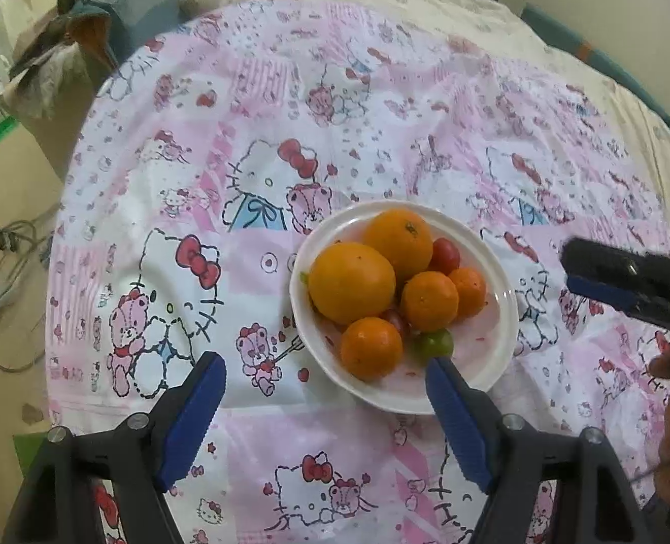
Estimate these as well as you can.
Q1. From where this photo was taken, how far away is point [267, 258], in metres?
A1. 0.253 m

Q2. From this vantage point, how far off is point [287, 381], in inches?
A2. 8.2 in

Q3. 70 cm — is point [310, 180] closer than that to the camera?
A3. yes

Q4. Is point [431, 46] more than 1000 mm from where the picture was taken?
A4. no

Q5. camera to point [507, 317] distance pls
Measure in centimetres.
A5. 24.4 cm

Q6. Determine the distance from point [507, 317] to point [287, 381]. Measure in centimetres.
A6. 19.3 cm

